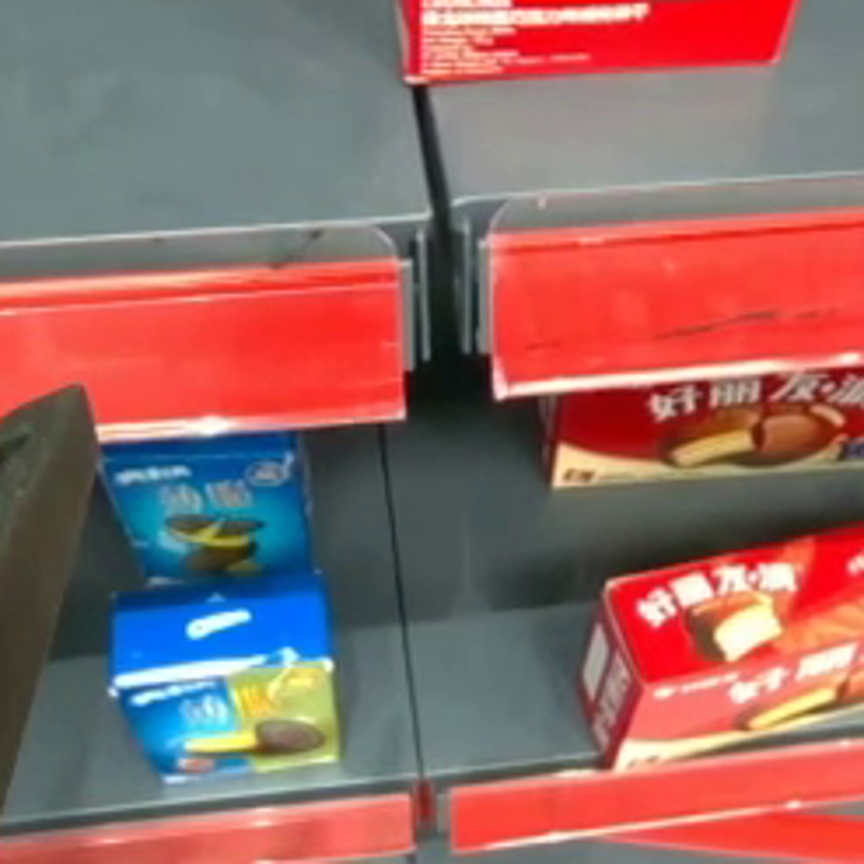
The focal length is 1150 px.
> How much is the width of the dark blue cracker box at (222, 655)? Report lengths in cm. No need to be exact. Answer in a sentence.
That'd be about 10 cm.
> What's the distance to the red box at (771, 638) from the camera position? Report lengths in cm. No need to be exact. Answer in a sentence.
Its depth is about 57 cm.
> Report the depth value at the dark blue cracker box at (222, 655). Report lengths in cm. No need to be exact. Tell me briefly.
Looks like 53 cm.
> How long would a straight line from the dark blue cracker box at (222, 655) to the red box at (771, 638) be? Report lengths in cm. No need to be exact. Tell me briefly.
Close to 27 cm.
